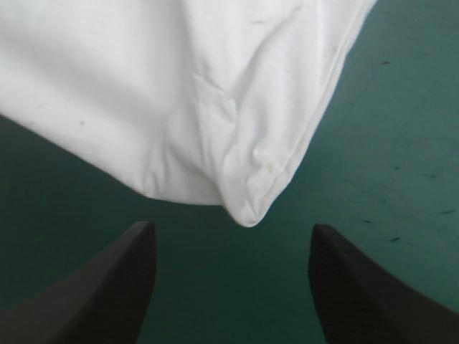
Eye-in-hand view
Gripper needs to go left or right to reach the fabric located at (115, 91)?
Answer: Left
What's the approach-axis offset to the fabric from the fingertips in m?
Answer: 0.093 m
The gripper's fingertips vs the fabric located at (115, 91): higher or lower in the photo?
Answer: Lower
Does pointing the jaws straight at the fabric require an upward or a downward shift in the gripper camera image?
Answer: Up
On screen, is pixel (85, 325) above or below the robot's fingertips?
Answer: Below
